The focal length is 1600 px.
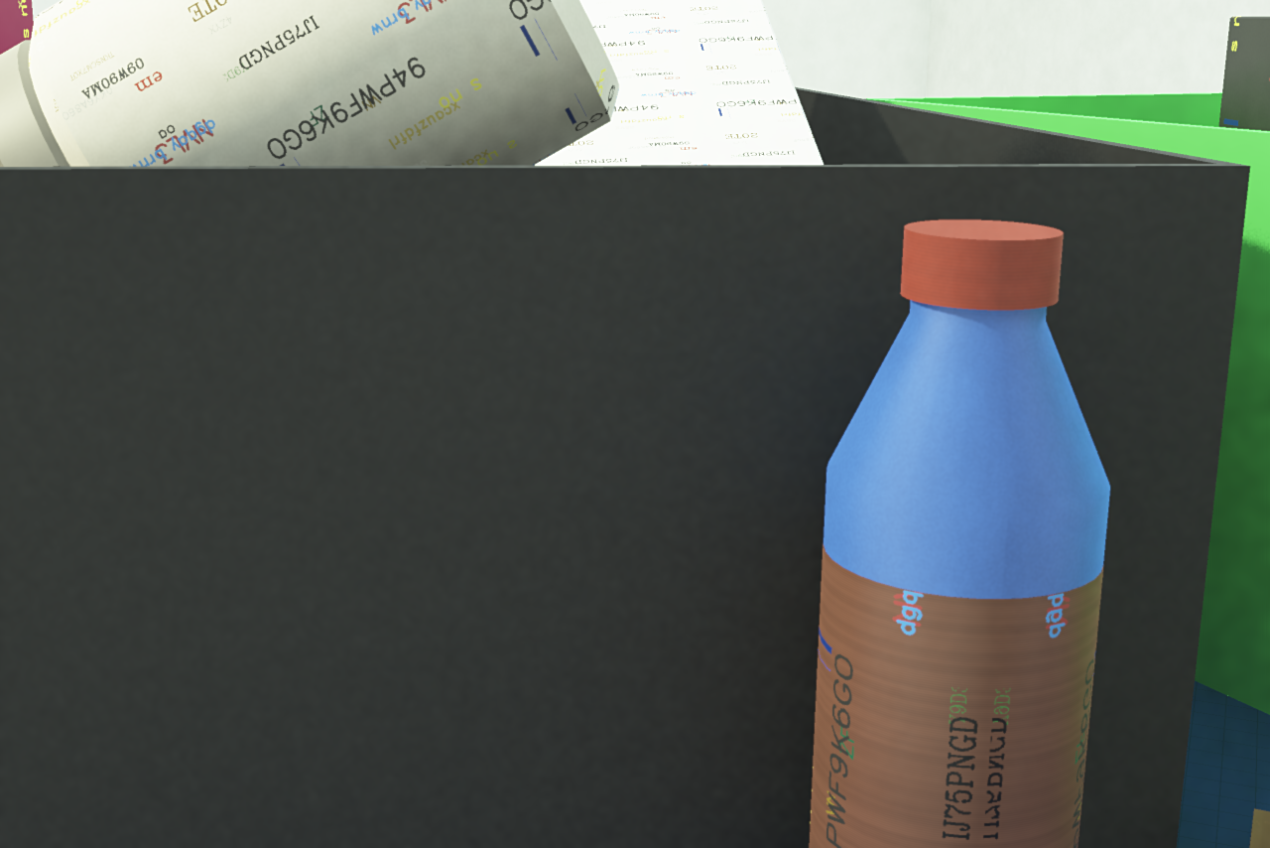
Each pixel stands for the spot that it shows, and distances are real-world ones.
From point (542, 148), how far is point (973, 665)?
164 mm

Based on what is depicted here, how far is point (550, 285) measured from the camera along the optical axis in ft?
1.085

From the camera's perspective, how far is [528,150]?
0.380 metres

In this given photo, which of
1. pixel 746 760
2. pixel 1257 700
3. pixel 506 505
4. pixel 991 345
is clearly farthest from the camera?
pixel 1257 700

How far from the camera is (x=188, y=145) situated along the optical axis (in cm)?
35.1

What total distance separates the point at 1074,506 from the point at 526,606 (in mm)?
119

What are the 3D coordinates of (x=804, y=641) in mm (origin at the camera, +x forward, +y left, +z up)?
(361, -38, -49)

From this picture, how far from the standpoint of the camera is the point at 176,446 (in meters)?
0.325

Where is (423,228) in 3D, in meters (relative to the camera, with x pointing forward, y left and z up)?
(0.323, 0.043, 0.039)

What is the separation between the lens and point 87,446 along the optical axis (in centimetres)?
32.2

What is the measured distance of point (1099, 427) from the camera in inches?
14.21

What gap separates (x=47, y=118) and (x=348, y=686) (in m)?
0.144

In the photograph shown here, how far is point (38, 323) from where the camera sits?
314 mm

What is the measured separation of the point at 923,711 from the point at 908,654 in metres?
0.011

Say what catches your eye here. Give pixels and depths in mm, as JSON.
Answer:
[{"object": "bottle", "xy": [961, 565], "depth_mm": 296}]

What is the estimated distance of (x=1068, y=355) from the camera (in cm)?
35.5

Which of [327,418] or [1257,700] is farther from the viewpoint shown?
[1257,700]

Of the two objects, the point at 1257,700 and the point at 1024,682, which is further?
the point at 1257,700
